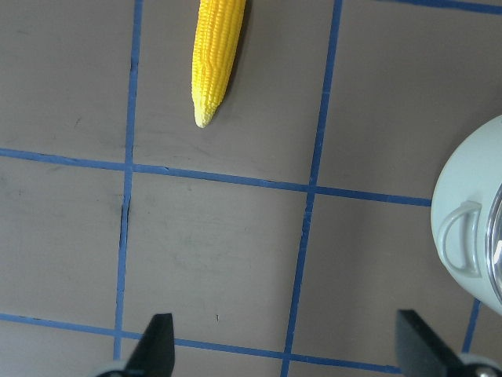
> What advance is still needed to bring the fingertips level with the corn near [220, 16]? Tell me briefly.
The corn near [220, 16]: 0.273 m.
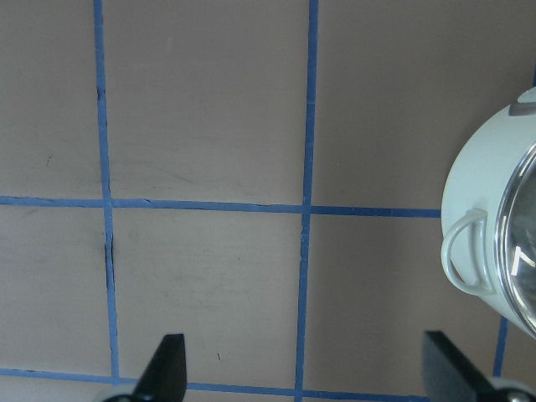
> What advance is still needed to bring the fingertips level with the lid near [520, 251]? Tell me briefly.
The lid near [520, 251]: 0.171 m.
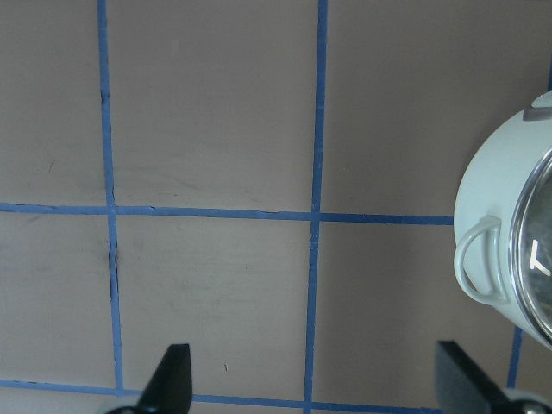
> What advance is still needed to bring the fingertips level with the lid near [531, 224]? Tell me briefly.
The lid near [531, 224]: 0.168 m.
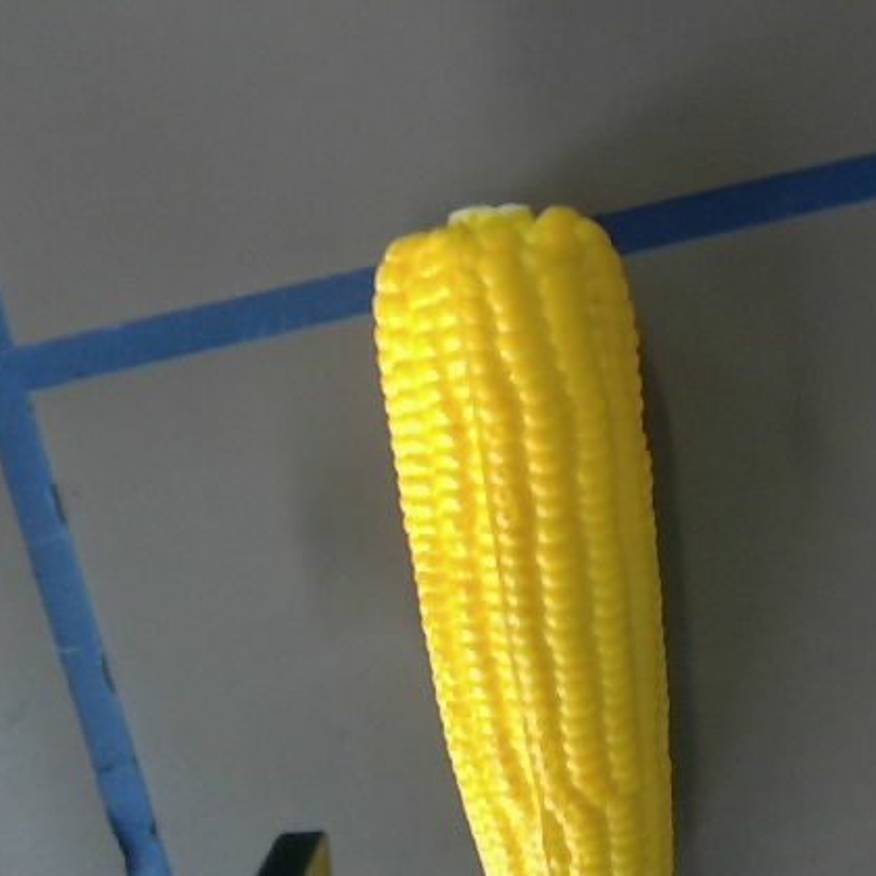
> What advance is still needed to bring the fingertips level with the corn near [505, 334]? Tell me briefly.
The corn near [505, 334]: 0.030 m.
